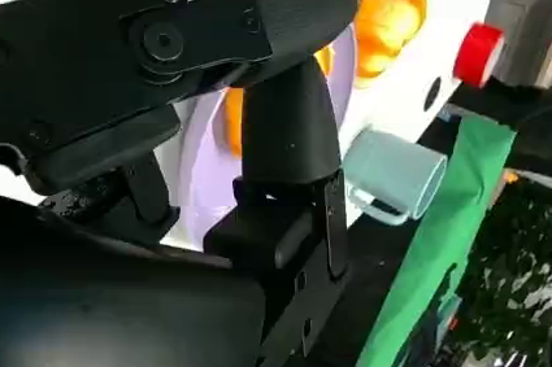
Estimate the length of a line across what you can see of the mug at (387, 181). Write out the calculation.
Real span ≈ 9.4 cm
Edges: (373, 216), (405, 140)
Span in the image = √((405 - 373)² + (216 - 140)²) = 82 px
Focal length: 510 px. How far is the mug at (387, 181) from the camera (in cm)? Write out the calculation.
Distance from the camera = focal length · real span / span in the image = 510 · 9.4 / 82 = 58.5 cm
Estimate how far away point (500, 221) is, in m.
4.131
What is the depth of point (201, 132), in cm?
28.3
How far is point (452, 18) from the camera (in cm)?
69.2
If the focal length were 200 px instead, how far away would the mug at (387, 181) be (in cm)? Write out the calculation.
Distance from the camera = focal length · real span / span in the image = 200 · 9.4 / 82 = 22.9 cm
